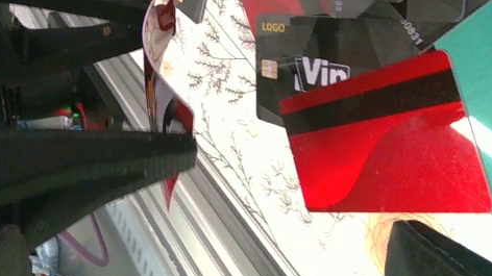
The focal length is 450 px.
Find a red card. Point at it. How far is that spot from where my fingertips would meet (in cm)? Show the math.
Where the fingertips would meet: at (212, 245), depth ≈ 9.5 cm
Red card: at (384, 157), depth ≈ 17.0 cm
Ahead = object depth − fingertip depth = 17.0 − 9.5 = 7.5 cm
Right of the fingertips ≈ 6.7 cm
Down from the fingertips ≈ -0.7 cm
Straight-line distance = √(ahead² + right² + down²) = √(7.5² + 6.7² + (-0.7)²) = 10.1 cm
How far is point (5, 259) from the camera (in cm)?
8.6
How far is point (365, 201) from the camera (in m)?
0.181
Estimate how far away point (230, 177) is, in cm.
26.2
